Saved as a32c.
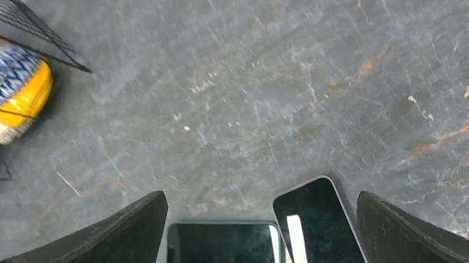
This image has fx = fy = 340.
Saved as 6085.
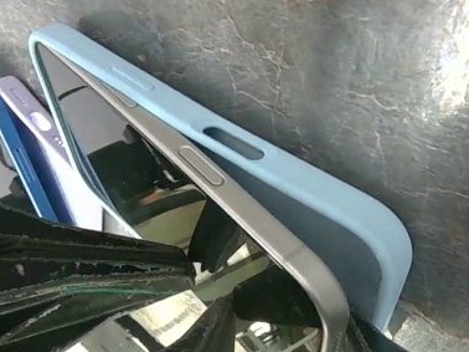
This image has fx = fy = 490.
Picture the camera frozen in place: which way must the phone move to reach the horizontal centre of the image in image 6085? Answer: Right.
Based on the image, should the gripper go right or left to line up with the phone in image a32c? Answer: Right.
